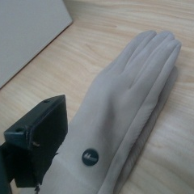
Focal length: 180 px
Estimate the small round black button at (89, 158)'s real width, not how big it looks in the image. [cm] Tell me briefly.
The small round black button at (89, 158) measures 1.5cm across.
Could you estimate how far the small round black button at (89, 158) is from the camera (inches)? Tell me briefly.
The small round black button at (89, 158) is at a depth of 6.4in.
